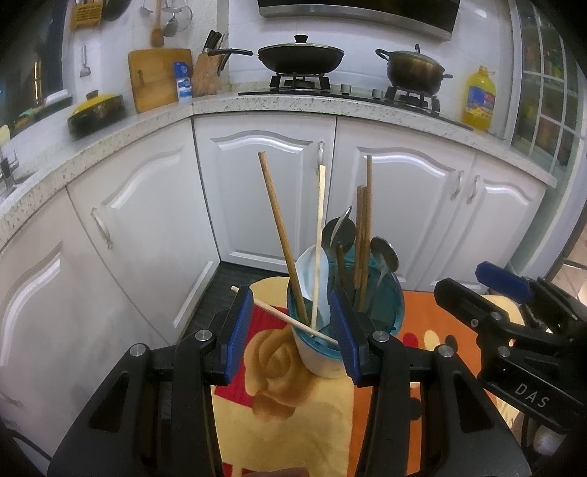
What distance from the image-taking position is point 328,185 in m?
0.670

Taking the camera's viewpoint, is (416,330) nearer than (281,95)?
Yes

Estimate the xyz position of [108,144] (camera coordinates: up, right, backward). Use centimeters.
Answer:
(19.2, -36.4, -31.1)

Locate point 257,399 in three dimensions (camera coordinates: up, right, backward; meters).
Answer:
(-0.198, -0.041, -0.229)

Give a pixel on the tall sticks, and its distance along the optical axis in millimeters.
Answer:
[282, 235], 178 millimeters

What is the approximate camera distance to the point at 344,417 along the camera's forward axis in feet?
0.682

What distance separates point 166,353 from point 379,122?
632mm

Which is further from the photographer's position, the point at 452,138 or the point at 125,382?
the point at 452,138

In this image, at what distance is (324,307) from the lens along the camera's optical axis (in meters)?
0.238

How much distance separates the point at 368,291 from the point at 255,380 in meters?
0.182

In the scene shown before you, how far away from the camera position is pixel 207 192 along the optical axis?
2.560ft

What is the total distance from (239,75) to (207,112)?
0.611 metres

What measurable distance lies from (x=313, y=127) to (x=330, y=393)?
23.47 inches

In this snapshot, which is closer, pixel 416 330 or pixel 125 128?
pixel 416 330

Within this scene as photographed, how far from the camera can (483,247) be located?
658mm

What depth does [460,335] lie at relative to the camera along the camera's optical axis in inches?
10.87

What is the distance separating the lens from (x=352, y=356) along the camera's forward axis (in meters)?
0.074

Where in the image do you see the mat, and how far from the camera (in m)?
(293,404), 0.226 m

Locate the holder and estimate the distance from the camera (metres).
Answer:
[385,312], 0.219 metres

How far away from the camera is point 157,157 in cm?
49.9
